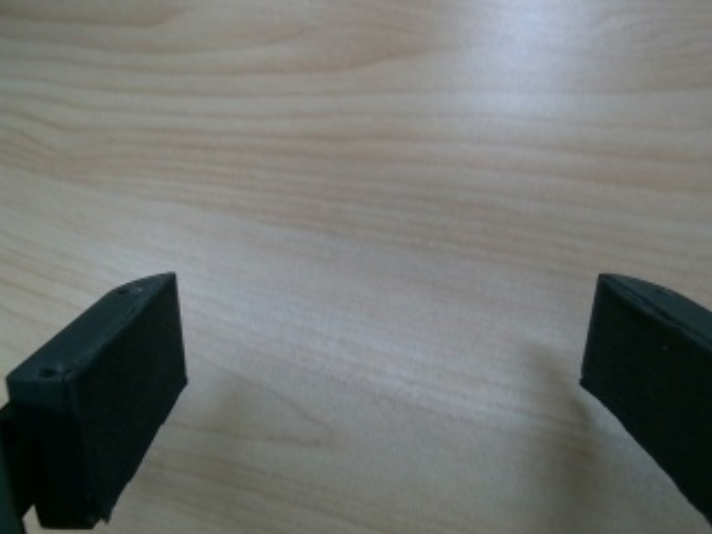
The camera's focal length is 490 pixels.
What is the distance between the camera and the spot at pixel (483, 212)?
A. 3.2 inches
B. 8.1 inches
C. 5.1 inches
C
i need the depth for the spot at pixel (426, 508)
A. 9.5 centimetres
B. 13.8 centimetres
A
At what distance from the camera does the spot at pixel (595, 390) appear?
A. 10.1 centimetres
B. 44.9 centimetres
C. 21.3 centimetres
A
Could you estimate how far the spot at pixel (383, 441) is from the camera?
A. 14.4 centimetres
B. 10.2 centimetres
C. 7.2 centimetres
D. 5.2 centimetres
B
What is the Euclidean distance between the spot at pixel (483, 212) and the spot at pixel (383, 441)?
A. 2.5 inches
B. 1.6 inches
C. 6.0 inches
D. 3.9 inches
A
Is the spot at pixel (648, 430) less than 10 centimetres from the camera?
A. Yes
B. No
A
